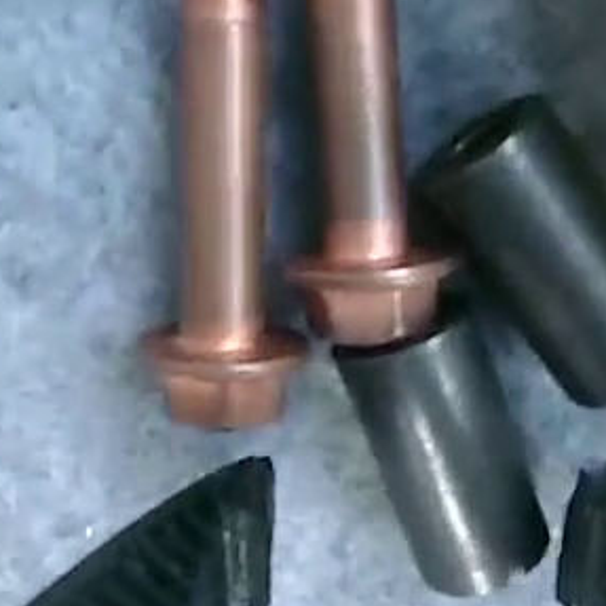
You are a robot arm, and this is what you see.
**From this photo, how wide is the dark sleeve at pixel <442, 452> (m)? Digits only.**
0.017

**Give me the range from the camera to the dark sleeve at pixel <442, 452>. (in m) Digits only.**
0.109

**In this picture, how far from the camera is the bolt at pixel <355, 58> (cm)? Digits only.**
10.3

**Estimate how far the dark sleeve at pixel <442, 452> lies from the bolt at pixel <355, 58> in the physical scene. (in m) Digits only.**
0.045

